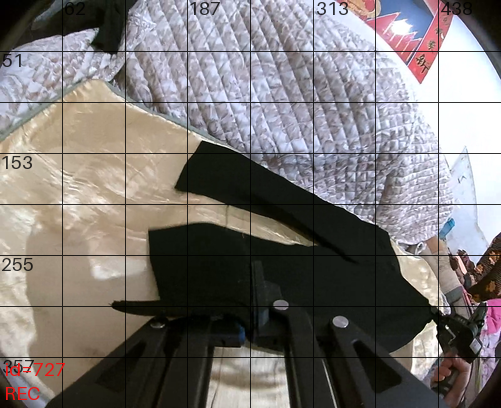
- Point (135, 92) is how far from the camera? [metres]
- roughly 0.325 metres
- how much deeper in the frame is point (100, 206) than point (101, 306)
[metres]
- roughly 0.059 metres
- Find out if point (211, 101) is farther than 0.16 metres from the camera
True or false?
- true
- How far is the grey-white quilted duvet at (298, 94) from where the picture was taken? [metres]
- roughly 0.370 metres
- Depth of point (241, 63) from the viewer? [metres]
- roughly 0.333 metres
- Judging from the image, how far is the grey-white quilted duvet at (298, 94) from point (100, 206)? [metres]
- roughly 0.438 metres
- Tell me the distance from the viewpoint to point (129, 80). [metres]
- roughly 0.302 metres
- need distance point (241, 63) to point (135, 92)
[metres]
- roughly 0.254 metres
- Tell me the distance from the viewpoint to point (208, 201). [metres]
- roughly 0.263 metres
